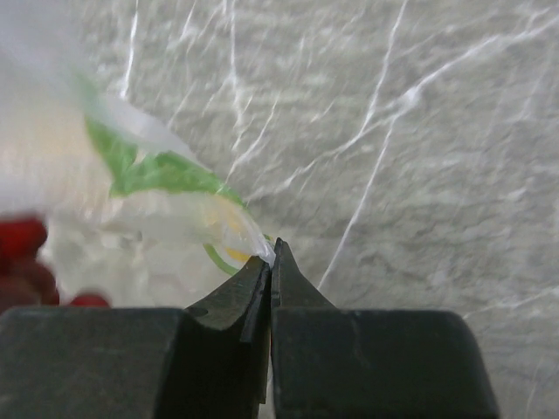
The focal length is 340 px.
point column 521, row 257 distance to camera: 22.2 centimeters
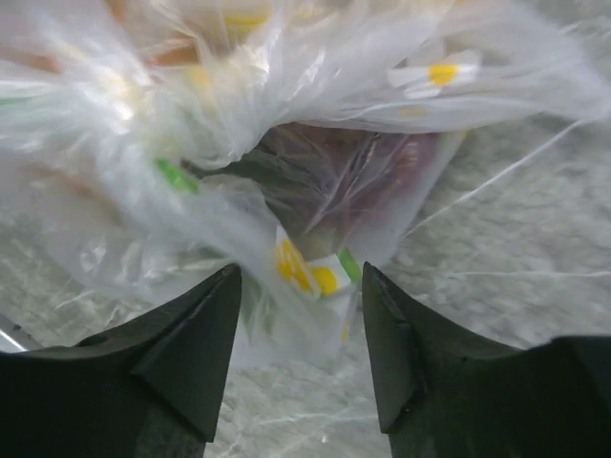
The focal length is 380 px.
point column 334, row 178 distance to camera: 23.1 centimeters
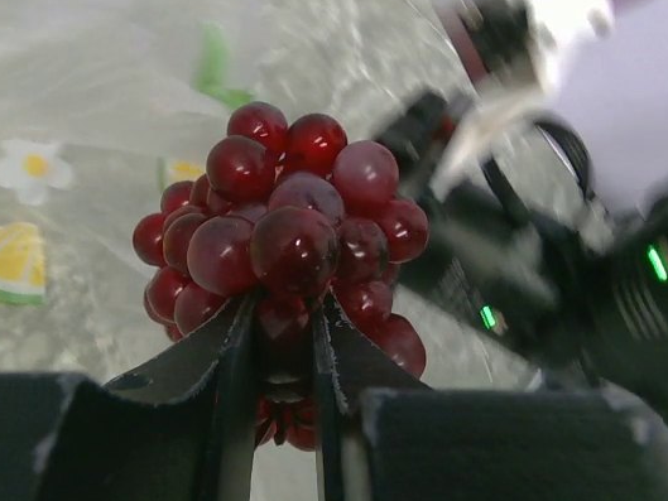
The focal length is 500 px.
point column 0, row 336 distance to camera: 28.2 centimeters
